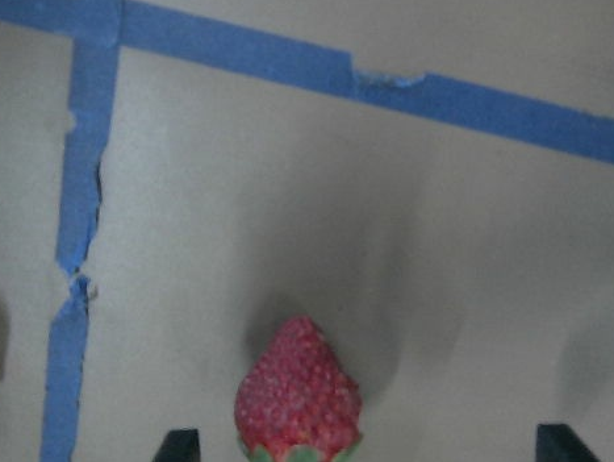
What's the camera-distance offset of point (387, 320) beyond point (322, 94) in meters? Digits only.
0.022
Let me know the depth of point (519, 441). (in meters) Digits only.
0.168
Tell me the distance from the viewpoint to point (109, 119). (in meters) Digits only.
0.137
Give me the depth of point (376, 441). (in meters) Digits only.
0.171
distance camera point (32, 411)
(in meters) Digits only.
0.171
